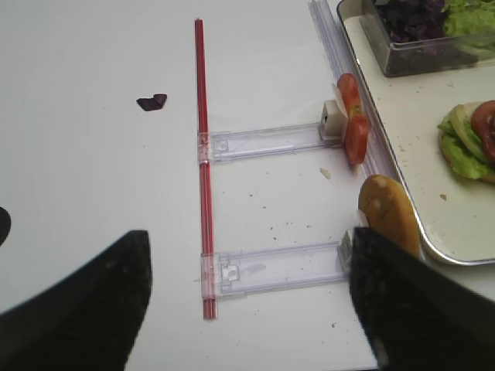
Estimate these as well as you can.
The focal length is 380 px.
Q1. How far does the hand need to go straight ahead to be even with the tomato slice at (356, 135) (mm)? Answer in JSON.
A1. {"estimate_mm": 229}

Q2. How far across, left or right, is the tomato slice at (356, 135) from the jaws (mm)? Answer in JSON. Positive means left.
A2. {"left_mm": -100}

